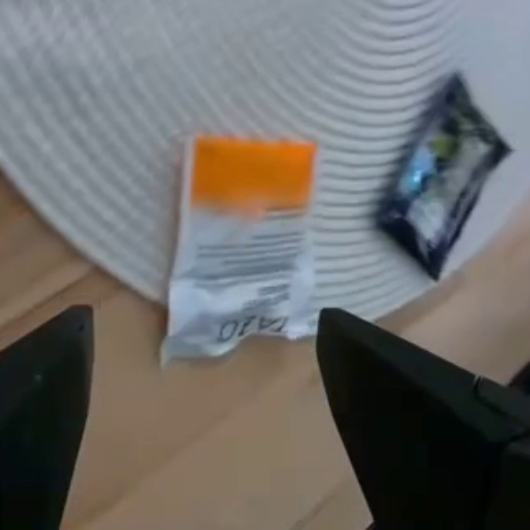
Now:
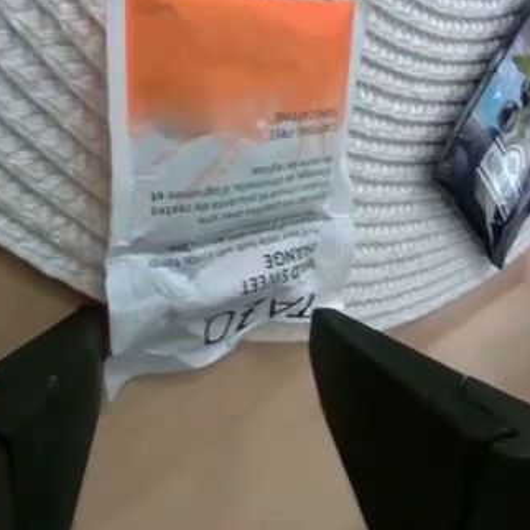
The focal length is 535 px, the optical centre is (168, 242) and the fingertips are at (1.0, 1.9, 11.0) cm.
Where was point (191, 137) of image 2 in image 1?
[221, 218]
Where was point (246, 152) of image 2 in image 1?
[251, 226]
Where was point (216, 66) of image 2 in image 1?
[237, 182]
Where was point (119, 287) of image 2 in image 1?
[175, 297]
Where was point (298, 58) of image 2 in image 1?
[282, 176]
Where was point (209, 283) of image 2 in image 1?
[225, 301]
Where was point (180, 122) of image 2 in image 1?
[215, 210]
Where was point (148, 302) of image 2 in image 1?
[190, 308]
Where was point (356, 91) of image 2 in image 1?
[320, 180]
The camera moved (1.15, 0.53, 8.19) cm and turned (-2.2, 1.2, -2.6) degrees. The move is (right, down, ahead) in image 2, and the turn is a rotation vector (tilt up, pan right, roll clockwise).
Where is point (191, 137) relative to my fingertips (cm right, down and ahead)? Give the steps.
Same point in image 1: (221, 218)
Lens distortion: small
With the camera's turn undone = (221, 218) rotated by (2.2, -1.2, 2.6) degrees = (211, 200)
Shift in y = 200 − 137 = 63 px
Pixels from centre = 200 − 242 = -42 px
Depth = (focal length × move down − pixels from centre × move ahead) ÷ shift = (535 × 0.53 − (-42) × 8.19) ÷ 63 = (283.55 − (-343.98)) ÷ 63 = 627.53 ÷ 63 = 10.0 cm
Right of the camera = (x − centre x) × depth ÷ focal length = (191 − 168) × 10.0 ÷ 535 = 0.4 cm
Down from the camera = (y − centre y) × depth ÷ focal length = (137 − 242) × 10.0 ÷ 535 = -2.0 cm
From the fingertips = (right, down, depth) − fingertips = (0.4, -2.0, 10.0) − (1.0, 1.9, 11.0) = (-0.6, -3.9, -1.0) cm
If I closed now, would that point be between the fingertips? no
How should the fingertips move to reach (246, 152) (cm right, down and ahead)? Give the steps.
Same point in image 1: (251, 226)
Lens distortion: small
With the camera's turn undone = (251, 226) rotated by (2.2, -1.2, 2.6) degrees = (241, 209)
Shift in y = 209 − 152 = 57 px
Pixels from centre = 209 − 242 = -33 px
Depth = (focal length × move down − pixels from centre × move ahead) ÷ shift = (535 × 0.53 − (-33) × 8.19) ÷ 57 = (283.55 − (-270.27)) ÷ 57 = 553.82 ÷ 57 = 9.7 cm
Right of the camera = (x − centre x) × depth ÷ focal length = (246 − 168) × 9.7 ÷ 535 = 1.4 cm
Down from the camera = (y − centre y) × depth ÷ focal length = (152 − 242) × 9.7 ÷ 535 = -1.6 cm
From the fingertips = (right, down, depth) − fingertips = (1.4, -1.6, 9.7) − (1.0, 1.9, 11.0) = (0.4, -3.5, -1.3) cm
If I closed now, would that point be between the fingertips? no
